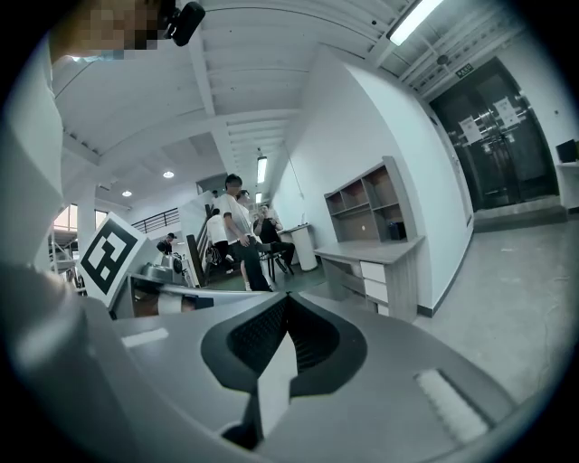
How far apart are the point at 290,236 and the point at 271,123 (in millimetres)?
2083

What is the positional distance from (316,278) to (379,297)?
1.109 m

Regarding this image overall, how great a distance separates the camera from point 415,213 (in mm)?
740

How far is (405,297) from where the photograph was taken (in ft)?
2.287

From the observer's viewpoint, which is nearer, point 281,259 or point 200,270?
point 281,259

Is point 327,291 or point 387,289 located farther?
point 327,291

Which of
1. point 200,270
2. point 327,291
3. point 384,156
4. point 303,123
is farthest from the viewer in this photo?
point 200,270

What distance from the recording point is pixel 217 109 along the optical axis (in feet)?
4.439

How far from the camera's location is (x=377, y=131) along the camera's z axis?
812mm

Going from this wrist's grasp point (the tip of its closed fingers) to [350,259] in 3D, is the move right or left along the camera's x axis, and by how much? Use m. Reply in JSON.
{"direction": "right", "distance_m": 0.442}

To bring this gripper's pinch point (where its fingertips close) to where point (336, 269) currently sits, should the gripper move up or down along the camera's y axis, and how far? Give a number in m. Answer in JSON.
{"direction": "down", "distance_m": 0.431}

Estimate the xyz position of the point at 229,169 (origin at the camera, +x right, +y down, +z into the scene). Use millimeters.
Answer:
(-1387, -1337, 2885)

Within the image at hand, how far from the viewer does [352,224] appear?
1.436 meters

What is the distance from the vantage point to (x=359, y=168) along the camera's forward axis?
1120 millimetres

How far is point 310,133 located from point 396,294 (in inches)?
80.14

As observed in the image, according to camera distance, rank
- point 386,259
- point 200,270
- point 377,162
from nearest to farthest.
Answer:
point 386,259 → point 377,162 → point 200,270

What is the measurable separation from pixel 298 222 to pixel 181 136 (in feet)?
8.889

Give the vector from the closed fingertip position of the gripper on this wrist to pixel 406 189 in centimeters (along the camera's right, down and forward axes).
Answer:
(82.8, -31.6, 65.6)

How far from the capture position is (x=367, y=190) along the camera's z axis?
0.984 meters

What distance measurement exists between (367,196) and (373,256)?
0.493m

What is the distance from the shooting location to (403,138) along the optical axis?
74.3cm

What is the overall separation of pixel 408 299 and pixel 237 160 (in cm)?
365.3

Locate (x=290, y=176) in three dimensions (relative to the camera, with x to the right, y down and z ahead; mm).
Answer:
(38, -1102, 2879)

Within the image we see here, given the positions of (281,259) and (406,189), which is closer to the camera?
(406,189)

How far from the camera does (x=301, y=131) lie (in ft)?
6.184

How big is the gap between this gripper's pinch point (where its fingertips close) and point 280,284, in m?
2.044

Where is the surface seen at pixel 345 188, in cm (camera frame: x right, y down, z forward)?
(54.8, -37.8, 125.5)
